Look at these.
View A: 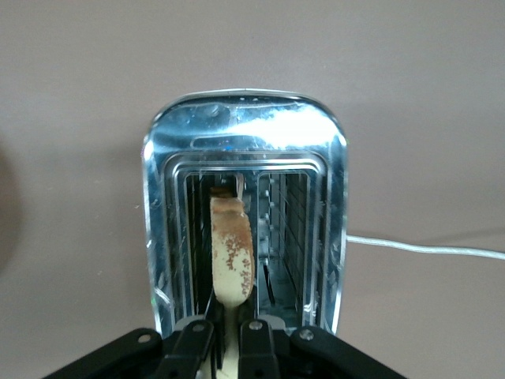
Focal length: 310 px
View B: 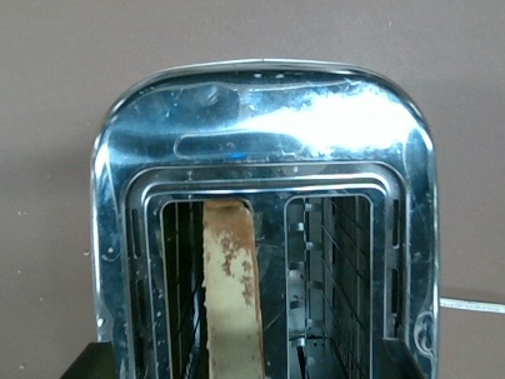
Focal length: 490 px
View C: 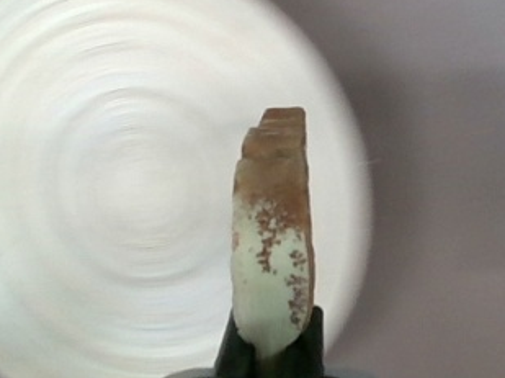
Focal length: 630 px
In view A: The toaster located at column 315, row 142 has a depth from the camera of 8.4 in.
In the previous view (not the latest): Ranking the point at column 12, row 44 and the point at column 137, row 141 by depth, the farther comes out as the point at column 12, row 44.
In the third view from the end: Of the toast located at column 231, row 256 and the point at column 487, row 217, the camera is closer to the toast located at column 231, row 256.
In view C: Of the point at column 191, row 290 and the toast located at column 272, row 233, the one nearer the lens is the toast located at column 272, row 233.
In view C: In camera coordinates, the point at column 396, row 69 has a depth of 14.4 in.
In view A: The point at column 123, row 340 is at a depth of 4.3 in.
